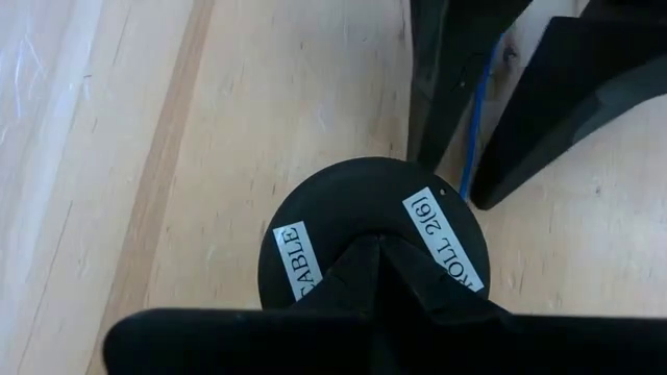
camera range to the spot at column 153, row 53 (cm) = 12.2
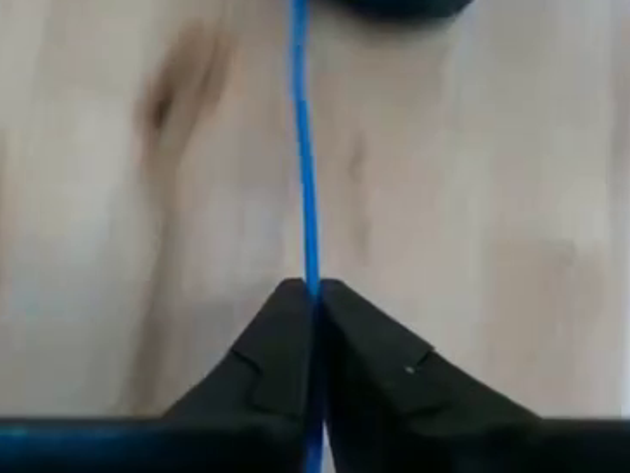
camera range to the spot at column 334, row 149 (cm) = 13.3
